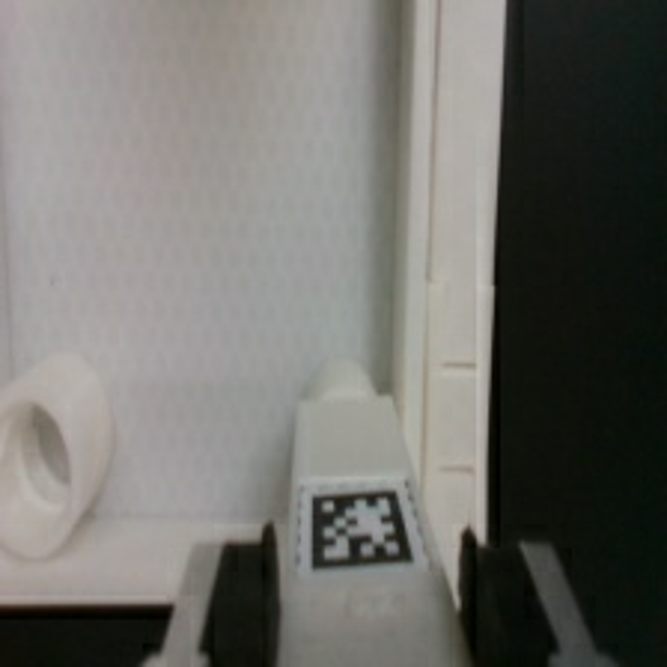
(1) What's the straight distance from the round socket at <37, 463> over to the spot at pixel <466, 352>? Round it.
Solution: approximately 16 centimeters
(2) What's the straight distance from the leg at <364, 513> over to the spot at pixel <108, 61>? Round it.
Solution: approximately 13 centimeters
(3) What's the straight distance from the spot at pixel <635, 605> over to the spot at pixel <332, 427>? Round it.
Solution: approximately 16 centimeters
